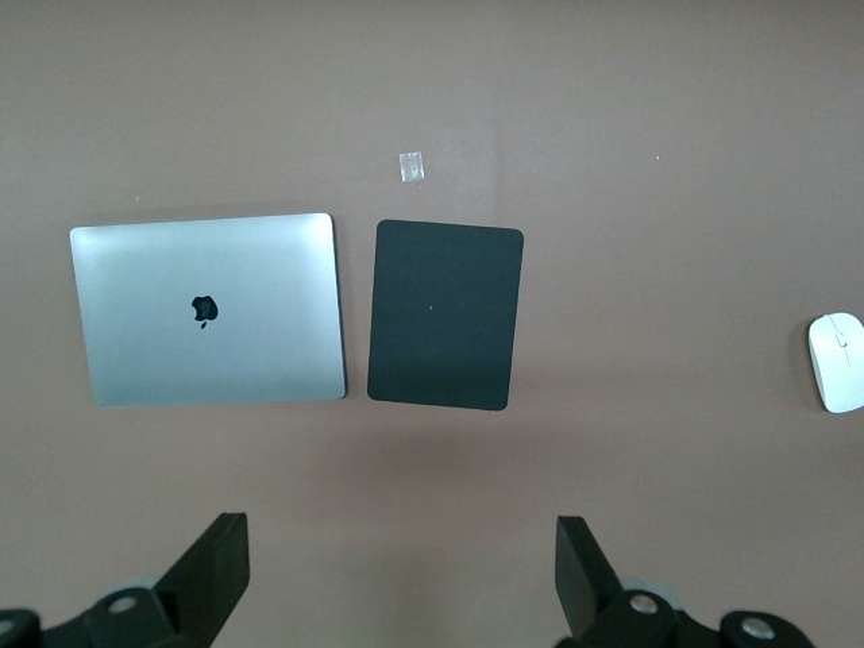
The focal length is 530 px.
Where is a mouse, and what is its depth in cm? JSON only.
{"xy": [839, 331], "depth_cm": 56.9}
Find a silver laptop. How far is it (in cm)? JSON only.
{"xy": [205, 311], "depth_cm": 59.0}
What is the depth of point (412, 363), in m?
0.600
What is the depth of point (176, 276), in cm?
58.5
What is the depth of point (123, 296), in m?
0.592
